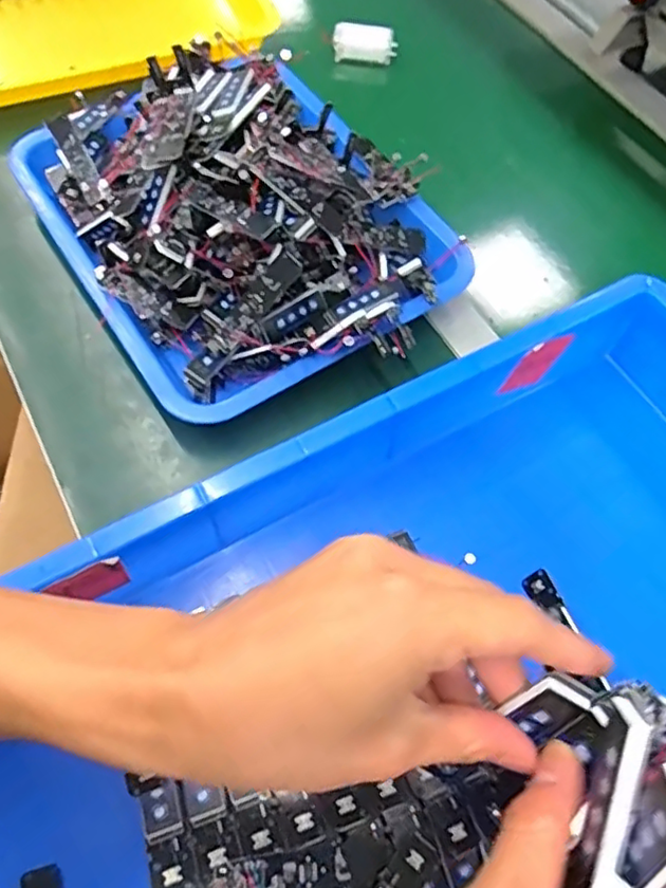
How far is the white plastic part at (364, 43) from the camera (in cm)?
66.0
